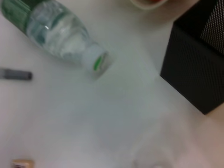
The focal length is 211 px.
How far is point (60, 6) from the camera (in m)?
0.24
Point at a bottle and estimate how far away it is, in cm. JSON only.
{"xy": [60, 35], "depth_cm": 24.8}
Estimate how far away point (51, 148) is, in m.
0.25
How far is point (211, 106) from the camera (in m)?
0.21
